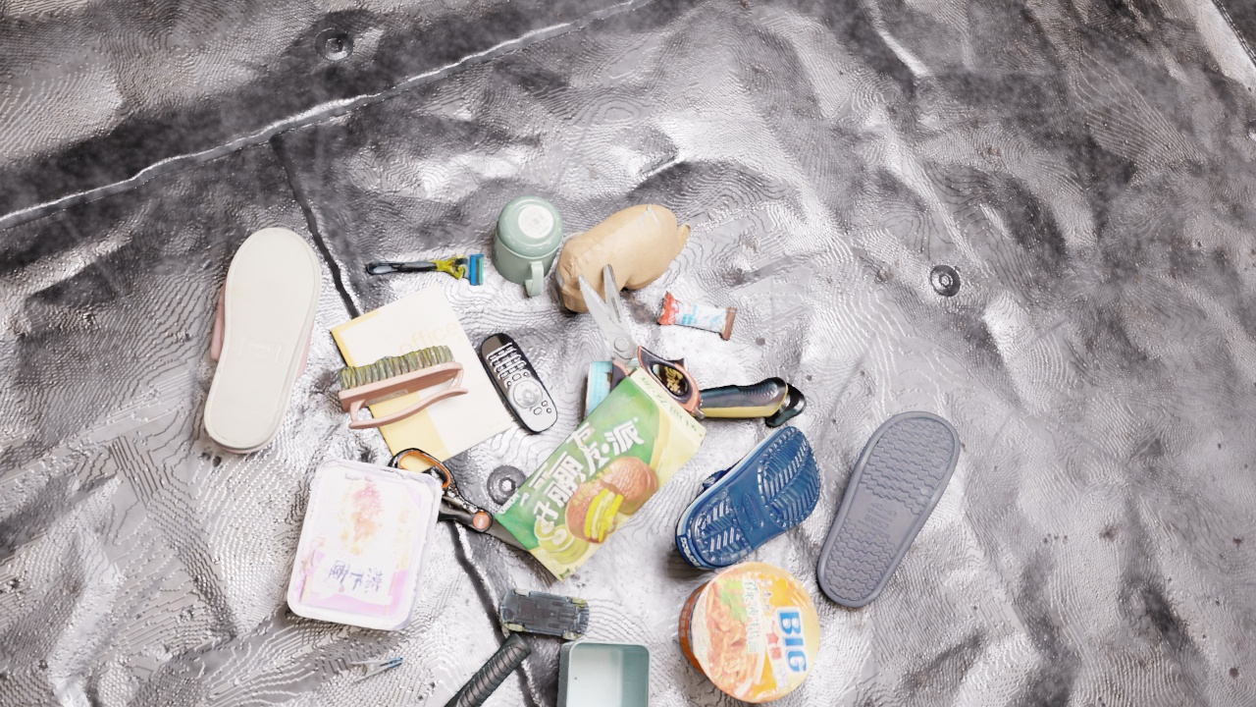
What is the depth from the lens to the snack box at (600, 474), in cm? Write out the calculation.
Opposite edges: (675, 399), (528, 550)
Physical span across the view ~ 23.9 cm
Span in the image = sqrt((675 - 528)**2 + (550 - 399)**2) = 211 px
Focal length ~ 900 px
Depth = focal length * physical span / span in the image = 900 * 23.9 / 211 = 101.9 cm
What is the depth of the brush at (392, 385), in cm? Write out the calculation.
Opposite edges: (339, 401), (462, 369)
Physical span across the view ~ 14.9 cm
Span in the image = sqrt((462 - 339)**2 + (401 - 369)**2) = 127 px
Depth = focal length * physical span / span in the image = 900 * 14.9 / 127 = 105.6 cm
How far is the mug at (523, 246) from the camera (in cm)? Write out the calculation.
Opposite edges: (527, 196), (527, 297)
Physical span across the view ~ 12.5 cm
Span in the image = 297 - 196 = 101 px
Depth = focal length * physical span / span in the image = 900 * 12.5 / 101 = 111.4 cm
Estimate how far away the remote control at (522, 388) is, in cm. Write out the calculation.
Opposite edges: (489, 336), (545, 430)
Physical span across the view ~ 13.5 cm
Span in the image = sqrt((545 - 489)**2 + (430 - 336)**2) = 109 px
Depth = focal length * physical span / span in the image = 900 * 13.5 / 109 = 111.5 cm
